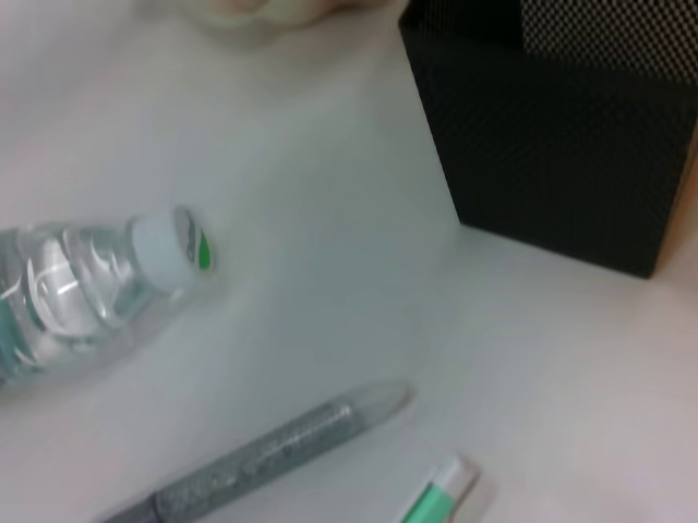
What's the range from the camera to the point at (473, 68)? Answer in a sentence.
The distance between the lens and the point at (473, 68) is 16.3 cm.

What distance is the point at (127, 507) from the camera at? Answer in a sentence.
The z-distance from the camera to the point at (127, 507) is 24.6 cm.

Would the point at (596, 317) be farther from the viewpoint than the point at (550, 171)?
Yes

From the camera, how far is the point at (452, 156)? Answer in a sentence.
The depth of the point at (452, 156) is 20.8 cm.

How far do you reckon the point at (100, 28) is from the point at (596, 317)? Answer in a sentence.
The distance separating the point at (100, 28) and the point at (596, 317) is roughly 29.9 cm.

